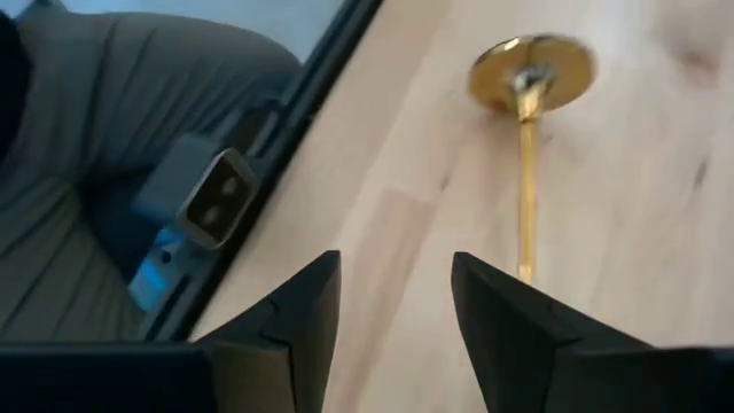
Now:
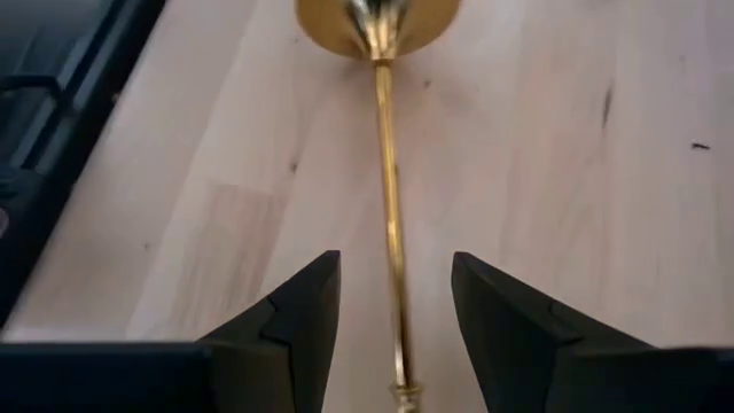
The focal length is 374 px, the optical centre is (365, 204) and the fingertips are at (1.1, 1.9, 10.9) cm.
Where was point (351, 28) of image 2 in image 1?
[506, 93]
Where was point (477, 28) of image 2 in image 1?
[595, 100]
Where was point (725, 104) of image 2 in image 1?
out of view
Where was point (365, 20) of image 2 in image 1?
[520, 89]
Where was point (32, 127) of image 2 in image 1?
[262, 133]
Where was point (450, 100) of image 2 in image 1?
[568, 152]
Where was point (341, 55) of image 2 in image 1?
[486, 108]
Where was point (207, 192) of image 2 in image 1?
[379, 193]
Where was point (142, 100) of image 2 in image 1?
[334, 123]
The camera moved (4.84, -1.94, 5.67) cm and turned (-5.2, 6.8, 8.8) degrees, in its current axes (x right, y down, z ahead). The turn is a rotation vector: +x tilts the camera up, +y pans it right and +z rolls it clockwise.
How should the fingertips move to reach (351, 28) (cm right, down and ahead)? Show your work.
In image 1: (506, 93)
Lens distortion: small
With the camera's turn undone = (506, 93) rotated by (5.2, -6.8, -8.8) degrees = (440, 42)
Shift in x = 440 - 351 = 89 px
Pixels from centre = 440 - 365 = 75 px
Depth = (focal length · move right - pixels from centre · move ahead) / shift = (374 · 4.84 - 75 · 5.67) / 89 = (1810.16 - 425.25) / 89 = 1384.91 / 89 = 15.6 cm
Right of the camera = (x - centre x) · depth / focal length = (351 - 365) · 15.6 / 374 = -0.6 cm
Down from the camera = (y - centre y) · depth / focal length = (28 - 204) · 15.6 / 374 = -7.3 cm
From the fingertips = (right, down, depth) - fingertips = (-0.6, -7.3, 15.6) - (1.1, 1.9, 10.9) = (-1.7, -9.2, 4.7) cm
Would the fingertips close on that exact spot? no
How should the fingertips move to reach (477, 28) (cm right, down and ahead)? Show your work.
In image 1: (595, 100)
Lens distortion: small
With the camera's turn undone = (595, 100) rotated by (5.2, -6.8, -8.8) degrees = (524, 40)
Shift in x = 524 - 477 = 47 px
Pixels from centre = 524 - 365 = 159 px
Depth = (focal length · move right - pixels from centre · move ahead) / shift = (374 · 4.84 - 159 · 5.67) / 47 = (1810.16 - 901.53) / 47 = 908.63 / 47 = 19.3 cm
Right of the camera ≈ 5.9 cm
Down from the camera ≈ -9.2 cm
From the fingertips = (right, down, depth) - fingertips = (5.9, -9.2, 19.3) - (1.1, 1.9, 10.9) = (4.8, -11.1, 8.4) cm
Would the fingertips close on that exact spot? no
